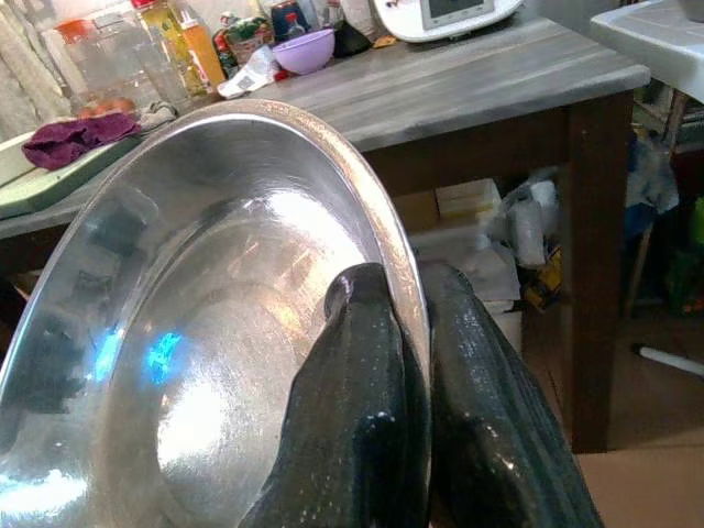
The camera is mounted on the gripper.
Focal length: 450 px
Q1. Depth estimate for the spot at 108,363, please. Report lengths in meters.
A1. Roughly 0.173 meters

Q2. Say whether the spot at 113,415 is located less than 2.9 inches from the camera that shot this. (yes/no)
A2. No

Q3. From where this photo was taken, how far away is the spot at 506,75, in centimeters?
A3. Roughly 52.6 centimeters

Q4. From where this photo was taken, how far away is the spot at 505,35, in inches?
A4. Roughly 27.8 inches

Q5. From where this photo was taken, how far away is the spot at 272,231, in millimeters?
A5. Roughly 148 millimeters

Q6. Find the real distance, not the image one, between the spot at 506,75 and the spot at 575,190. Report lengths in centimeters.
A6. Roughly 15.9 centimeters

